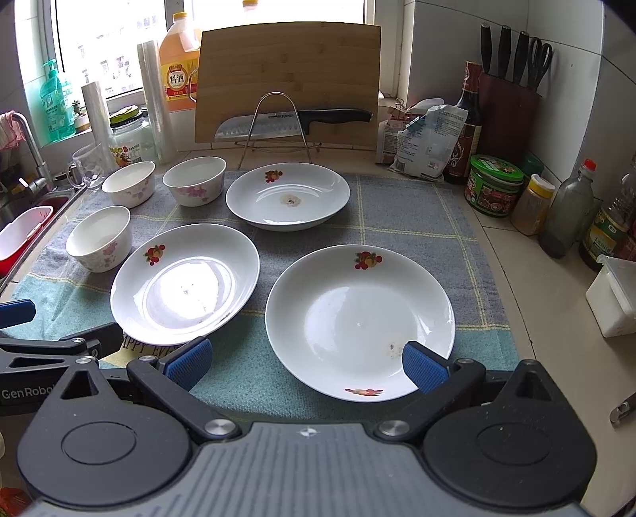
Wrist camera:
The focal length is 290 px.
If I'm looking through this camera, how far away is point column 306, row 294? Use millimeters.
In camera coordinates, point column 306, row 294 has a depth of 314 mm.
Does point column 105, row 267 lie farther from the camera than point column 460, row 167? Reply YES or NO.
NO
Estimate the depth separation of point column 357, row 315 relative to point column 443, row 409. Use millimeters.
From the camera, point column 357, row 315 is more distant than point column 443, row 409 by 242 mm.
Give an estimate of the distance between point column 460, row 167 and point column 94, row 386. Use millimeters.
The distance separating point column 460, row 167 and point column 94, row 386 is roughly 593 mm.
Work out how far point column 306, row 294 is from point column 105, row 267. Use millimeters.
Between point column 306, row 294 and point column 105, row 267, the distance is 279 mm.
